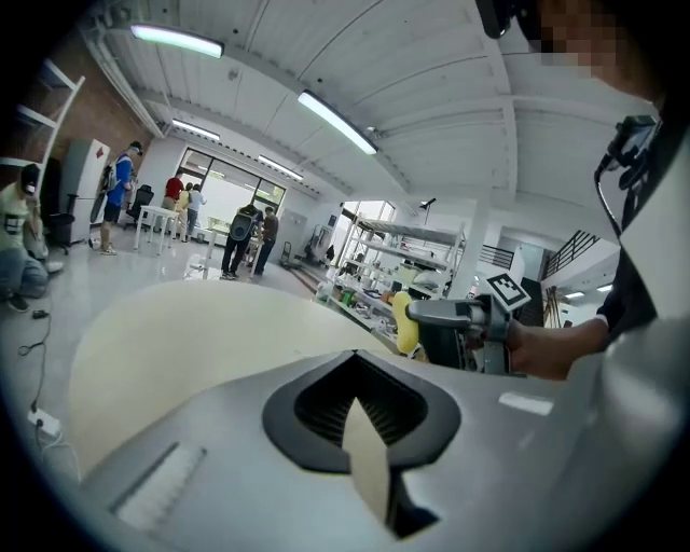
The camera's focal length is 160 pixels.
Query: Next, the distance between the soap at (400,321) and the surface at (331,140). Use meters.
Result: 3.41 metres
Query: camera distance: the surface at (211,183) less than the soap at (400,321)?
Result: no
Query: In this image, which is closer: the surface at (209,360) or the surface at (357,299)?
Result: the surface at (209,360)
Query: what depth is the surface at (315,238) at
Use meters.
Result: 5.74 metres
